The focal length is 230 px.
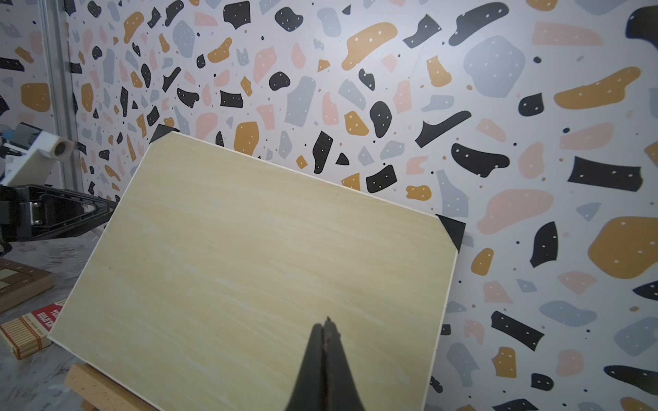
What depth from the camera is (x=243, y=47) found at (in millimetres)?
382

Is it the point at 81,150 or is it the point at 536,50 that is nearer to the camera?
the point at 536,50

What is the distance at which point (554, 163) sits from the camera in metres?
0.247

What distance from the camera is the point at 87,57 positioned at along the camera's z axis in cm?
54.4

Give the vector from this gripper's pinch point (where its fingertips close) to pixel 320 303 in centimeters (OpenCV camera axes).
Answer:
(-0.4, 4.8, 15.1)

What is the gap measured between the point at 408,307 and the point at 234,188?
0.782 feet

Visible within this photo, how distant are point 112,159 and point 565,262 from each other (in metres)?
0.874

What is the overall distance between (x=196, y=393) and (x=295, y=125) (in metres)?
0.338

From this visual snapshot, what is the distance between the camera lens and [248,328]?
0.817 feet

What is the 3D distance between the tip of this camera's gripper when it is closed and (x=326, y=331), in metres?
0.009

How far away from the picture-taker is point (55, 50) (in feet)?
1.810

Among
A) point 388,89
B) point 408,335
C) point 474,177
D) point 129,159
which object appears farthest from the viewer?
point 129,159

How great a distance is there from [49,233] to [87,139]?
18.27 inches

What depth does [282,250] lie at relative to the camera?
0.264 m

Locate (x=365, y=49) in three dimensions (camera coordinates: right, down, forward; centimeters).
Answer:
(5.5, -19.3, 30.9)

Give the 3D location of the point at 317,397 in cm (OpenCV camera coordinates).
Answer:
(-0.2, 4.7, 6.1)

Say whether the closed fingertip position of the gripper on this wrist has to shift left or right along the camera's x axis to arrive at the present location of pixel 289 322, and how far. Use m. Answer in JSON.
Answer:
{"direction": "left", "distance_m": 0.037}

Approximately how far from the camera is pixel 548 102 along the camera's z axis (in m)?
0.243

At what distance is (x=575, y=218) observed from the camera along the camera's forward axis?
9.68 inches

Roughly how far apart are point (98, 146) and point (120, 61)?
0.220 m

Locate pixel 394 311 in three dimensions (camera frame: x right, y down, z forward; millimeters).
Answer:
(73, 104, 239)

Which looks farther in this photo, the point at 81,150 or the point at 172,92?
the point at 81,150

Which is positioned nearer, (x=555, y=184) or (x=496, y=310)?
(x=555, y=184)

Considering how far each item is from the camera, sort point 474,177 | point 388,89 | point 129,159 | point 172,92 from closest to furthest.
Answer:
1. point 474,177
2. point 388,89
3. point 172,92
4. point 129,159

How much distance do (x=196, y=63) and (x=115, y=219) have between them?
28.8 centimetres

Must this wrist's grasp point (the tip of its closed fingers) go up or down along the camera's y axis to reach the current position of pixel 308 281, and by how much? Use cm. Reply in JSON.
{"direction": "down", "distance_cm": 2.8}

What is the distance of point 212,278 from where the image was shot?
269 millimetres
